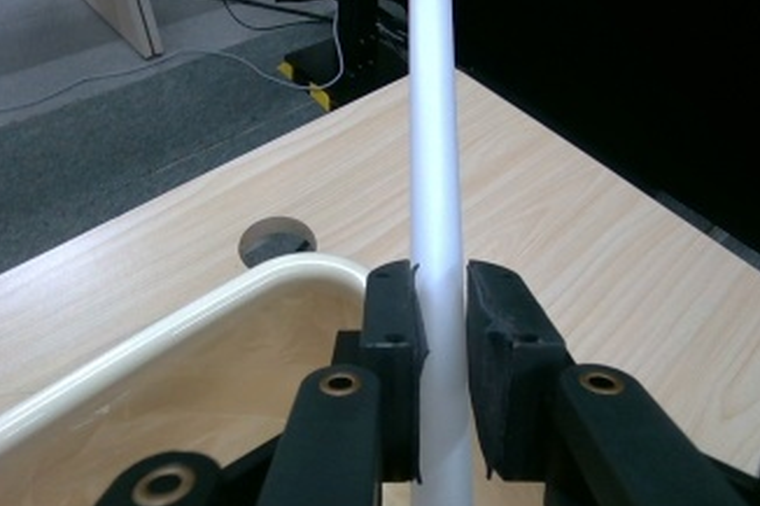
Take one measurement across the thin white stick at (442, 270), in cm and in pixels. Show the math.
True size: about 1.1 cm
Endpoints: (417, 270), (466, 270)
Size in pixels = 466 - 417 = 49 px
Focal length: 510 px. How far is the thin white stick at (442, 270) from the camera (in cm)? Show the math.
Distance = focal length * true size / size in pixels = 510 * 1.1 / 49 = 11.4 cm
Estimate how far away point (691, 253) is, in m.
0.366
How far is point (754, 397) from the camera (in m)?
0.306
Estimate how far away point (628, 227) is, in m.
0.373
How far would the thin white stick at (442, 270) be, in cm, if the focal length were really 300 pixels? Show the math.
Distance = focal length * true size / size in pixels = 300 * 1.1 / 49 = 6.7 cm
